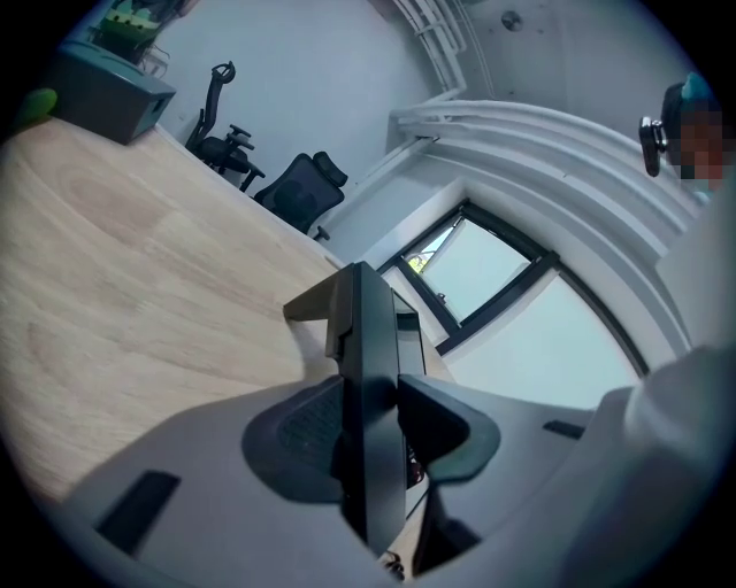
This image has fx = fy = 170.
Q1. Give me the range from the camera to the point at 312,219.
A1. About 4.0 feet.

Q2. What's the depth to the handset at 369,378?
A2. About 0.3 feet.

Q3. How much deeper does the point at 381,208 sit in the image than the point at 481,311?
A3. About 1.9 feet.

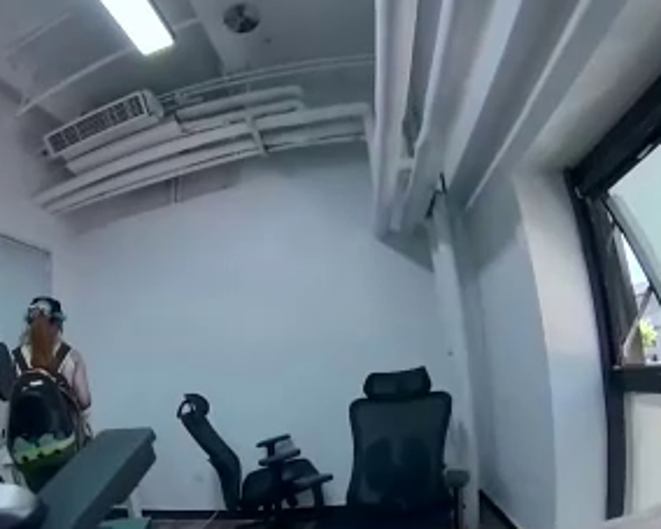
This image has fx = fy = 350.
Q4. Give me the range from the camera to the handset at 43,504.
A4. About 0.4 feet.

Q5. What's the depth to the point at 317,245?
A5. About 8.4 feet.

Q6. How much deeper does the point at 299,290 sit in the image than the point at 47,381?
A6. About 4.2 feet.

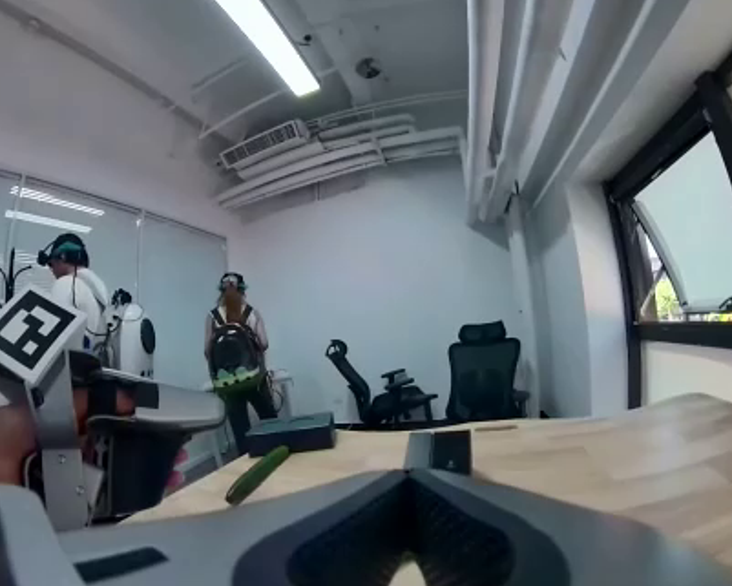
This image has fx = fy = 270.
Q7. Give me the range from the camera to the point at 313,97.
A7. About 8.1 feet.

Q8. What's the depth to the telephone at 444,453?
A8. About 1.3 feet.

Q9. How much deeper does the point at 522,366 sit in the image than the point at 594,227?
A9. About 2.1 feet.

